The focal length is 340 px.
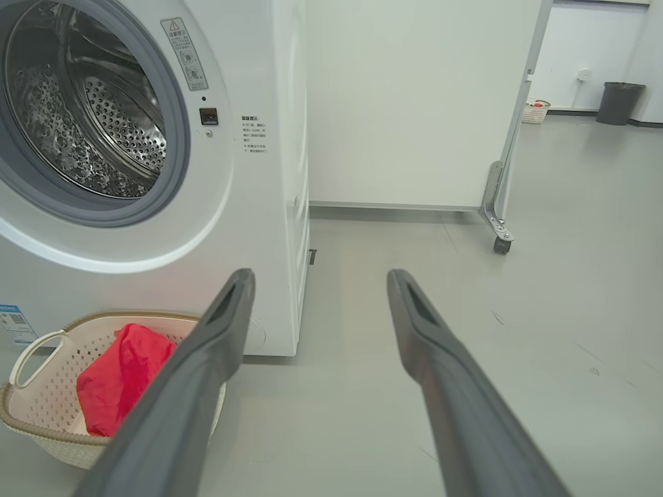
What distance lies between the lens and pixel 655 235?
121.1cm

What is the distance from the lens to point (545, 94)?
11.180 ft

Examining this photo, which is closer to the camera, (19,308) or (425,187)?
(19,308)

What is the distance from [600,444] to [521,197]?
3.647 ft

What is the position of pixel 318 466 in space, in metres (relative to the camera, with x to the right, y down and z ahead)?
(-0.022, 0.347, 0.505)

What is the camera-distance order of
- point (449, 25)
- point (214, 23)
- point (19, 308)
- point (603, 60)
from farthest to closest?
point (603, 60) > point (449, 25) > point (19, 308) > point (214, 23)

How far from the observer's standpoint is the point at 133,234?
535mm

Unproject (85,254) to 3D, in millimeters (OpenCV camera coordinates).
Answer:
(-425, 9, 547)

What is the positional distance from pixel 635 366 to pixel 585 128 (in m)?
2.74

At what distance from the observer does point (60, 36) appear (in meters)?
0.68

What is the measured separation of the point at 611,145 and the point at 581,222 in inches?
59.75

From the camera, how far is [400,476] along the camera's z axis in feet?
1.64

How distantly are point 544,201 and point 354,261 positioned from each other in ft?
3.08

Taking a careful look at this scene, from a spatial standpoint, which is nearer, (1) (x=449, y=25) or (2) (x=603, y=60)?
(1) (x=449, y=25)

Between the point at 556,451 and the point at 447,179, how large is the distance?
836 mm

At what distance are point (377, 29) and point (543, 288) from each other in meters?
0.84

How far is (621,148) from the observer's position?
2.27m

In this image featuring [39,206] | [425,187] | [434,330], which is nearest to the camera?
[434,330]

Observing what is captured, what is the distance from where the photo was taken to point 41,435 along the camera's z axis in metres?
0.39

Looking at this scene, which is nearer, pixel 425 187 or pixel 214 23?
pixel 214 23

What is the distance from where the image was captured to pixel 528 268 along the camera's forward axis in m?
1.01

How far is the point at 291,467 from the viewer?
0.50 metres

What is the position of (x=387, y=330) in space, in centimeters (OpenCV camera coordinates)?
(12.7, 19.0, 78.1)
